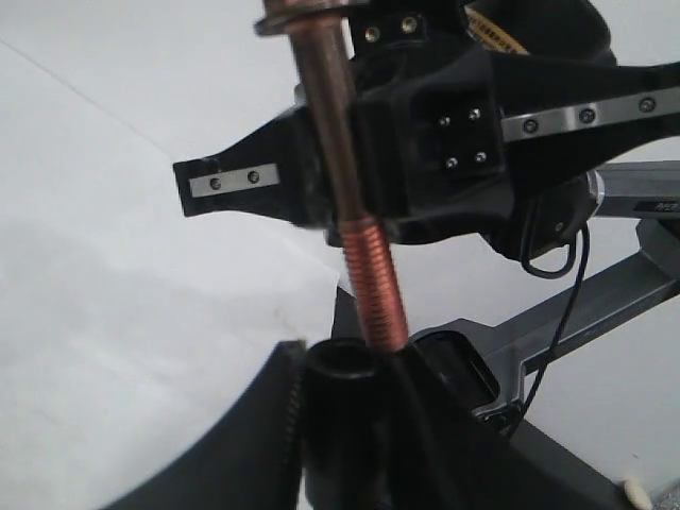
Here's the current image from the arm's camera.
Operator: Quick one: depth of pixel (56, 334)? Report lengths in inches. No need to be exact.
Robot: 16 inches
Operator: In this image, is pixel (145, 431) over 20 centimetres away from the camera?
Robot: Yes
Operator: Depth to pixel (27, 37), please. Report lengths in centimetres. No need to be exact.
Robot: 67 centimetres
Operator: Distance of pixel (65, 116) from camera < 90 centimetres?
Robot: Yes
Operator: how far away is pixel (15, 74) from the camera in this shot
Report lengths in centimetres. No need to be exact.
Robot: 67 centimetres
